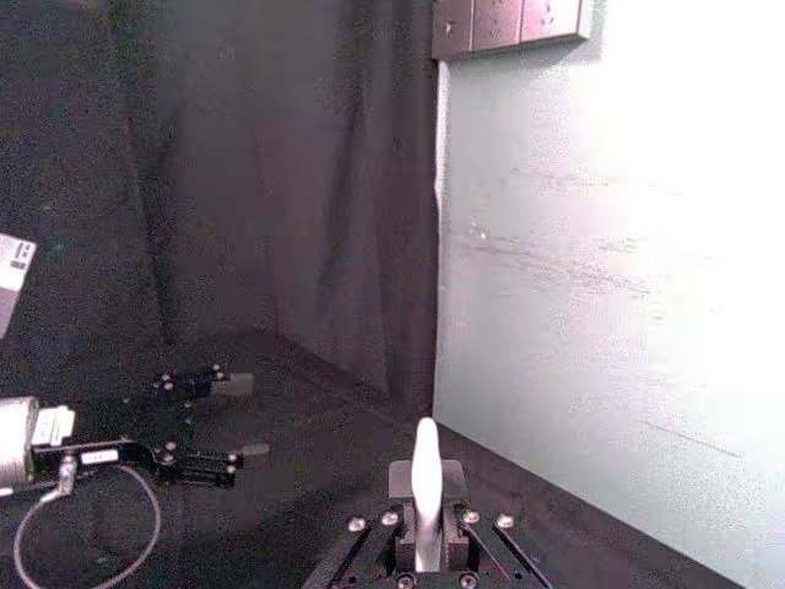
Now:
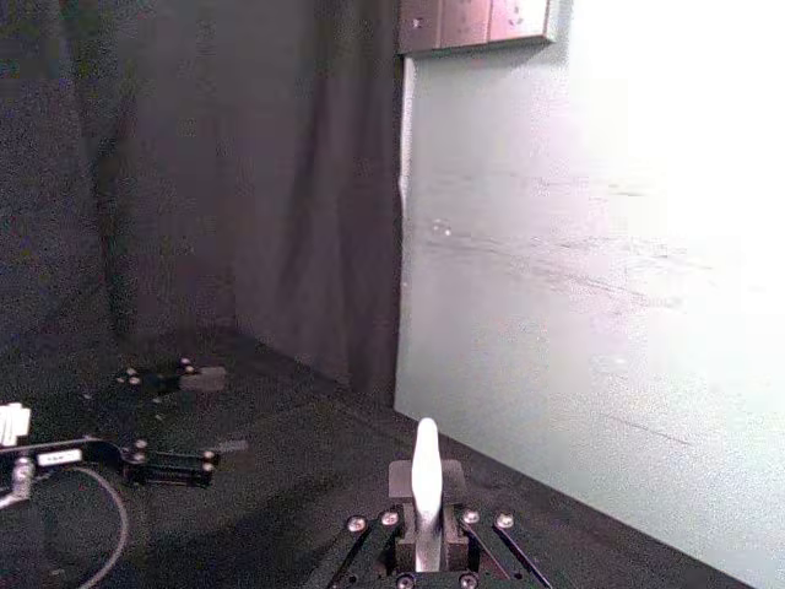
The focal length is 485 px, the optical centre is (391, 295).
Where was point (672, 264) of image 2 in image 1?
[718, 266]
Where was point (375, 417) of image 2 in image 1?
[405, 423]
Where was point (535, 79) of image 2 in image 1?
[569, 77]
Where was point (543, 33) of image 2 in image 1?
[576, 31]
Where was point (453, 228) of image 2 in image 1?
[488, 231]
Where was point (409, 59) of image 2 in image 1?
[442, 63]
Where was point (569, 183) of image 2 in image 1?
[607, 183]
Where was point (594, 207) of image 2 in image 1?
[633, 208]
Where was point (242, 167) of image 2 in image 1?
[280, 177]
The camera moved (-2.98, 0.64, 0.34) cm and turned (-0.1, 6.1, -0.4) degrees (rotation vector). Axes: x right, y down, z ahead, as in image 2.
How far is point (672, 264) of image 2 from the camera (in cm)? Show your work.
Match in image 1: (718, 266)
Lens distortion: small
Without the rotation = (718, 266) rotated by (0.1, -6.1, 0.4) degrees = (648, 269)
Disparity in x = 648 - 672 = -24 px
Pixels from centre = 648 - 391 = 257 px
Depth = (focal length * move right - pixels from centre * move ahead) / disparity = (485 * (-2.98) - 257 * 0.34) / (-24) = (-1445.3 - 87.38) / (-24) = -1532.68 / (-24) = 63.9 cm
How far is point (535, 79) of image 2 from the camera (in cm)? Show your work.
Match in image 1: (569, 77)
Lens distortion: small
Without the rotation = (569, 77) rotated by (0.1, -6.1, 0.4) degrees = (514, 84)
Disparity in x = 514 - 535 = -21 px
Pixels from centre = 514 - 391 = 123 px
Depth = (focal length * move right - pixels from centre * move ahead) / disparity = (485 * (-2.98) - 123 * 0.34) / (-21) = (-1445.3 - 41.82) / (-21) = -1487.12 / (-21) = 70.8 cm
